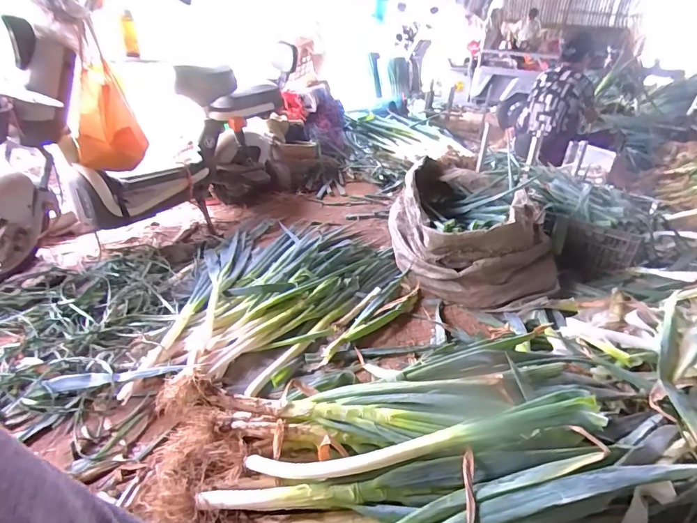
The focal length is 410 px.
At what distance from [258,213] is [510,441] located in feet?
5.310

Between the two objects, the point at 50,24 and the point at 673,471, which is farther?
the point at 50,24

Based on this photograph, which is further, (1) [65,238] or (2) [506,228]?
(1) [65,238]

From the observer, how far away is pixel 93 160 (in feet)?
4.480

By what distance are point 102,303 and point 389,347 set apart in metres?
0.908

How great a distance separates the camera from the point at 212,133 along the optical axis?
1.852 m

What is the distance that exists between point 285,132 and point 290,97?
0.203 m

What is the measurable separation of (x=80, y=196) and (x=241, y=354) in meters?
0.941

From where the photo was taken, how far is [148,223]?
6.165 ft

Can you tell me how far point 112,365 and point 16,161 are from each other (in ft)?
3.974

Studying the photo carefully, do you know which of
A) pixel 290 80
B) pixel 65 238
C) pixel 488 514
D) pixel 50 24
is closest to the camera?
pixel 488 514

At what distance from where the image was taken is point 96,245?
5.462 feet

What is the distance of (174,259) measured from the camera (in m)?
1.581

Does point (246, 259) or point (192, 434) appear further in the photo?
point (246, 259)

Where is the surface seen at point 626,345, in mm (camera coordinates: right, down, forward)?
(778, 235, 1149)

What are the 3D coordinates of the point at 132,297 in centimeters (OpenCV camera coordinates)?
(-69.3, 11.5, 131.9)

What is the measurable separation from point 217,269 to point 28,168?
3.292 ft

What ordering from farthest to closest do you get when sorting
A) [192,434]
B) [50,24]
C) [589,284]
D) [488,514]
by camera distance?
1. [589,284]
2. [50,24]
3. [192,434]
4. [488,514]

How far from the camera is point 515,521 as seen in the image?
2.194ft

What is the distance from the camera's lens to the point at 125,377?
3.339 feet

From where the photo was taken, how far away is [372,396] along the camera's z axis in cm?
86.2

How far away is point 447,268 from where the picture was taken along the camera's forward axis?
4.561 feet

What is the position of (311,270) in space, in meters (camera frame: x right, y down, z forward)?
(-0.138, 0.032, 1.524)
